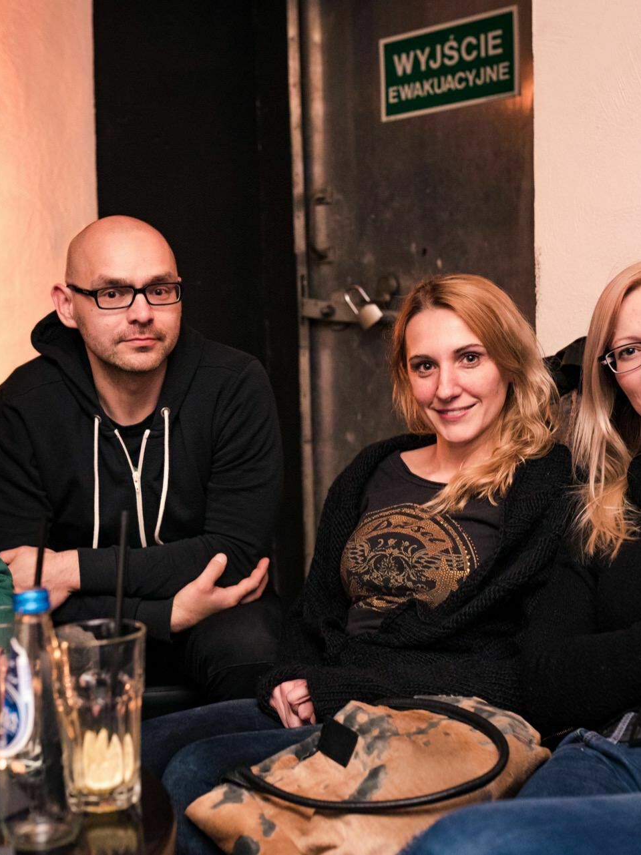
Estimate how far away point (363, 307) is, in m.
3.68
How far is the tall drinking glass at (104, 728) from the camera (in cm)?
114.3
